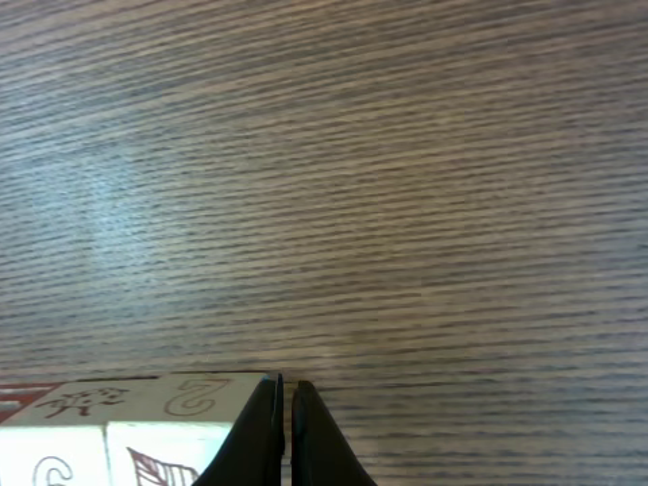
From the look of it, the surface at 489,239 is 11.2 cm from the camera.
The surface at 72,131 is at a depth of 12.0 cm.
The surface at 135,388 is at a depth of 11.4 cm.
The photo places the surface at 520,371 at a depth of 11.4 cm.
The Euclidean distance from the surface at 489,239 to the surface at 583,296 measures 2.6 cm.
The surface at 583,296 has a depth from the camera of 11.1 cm.
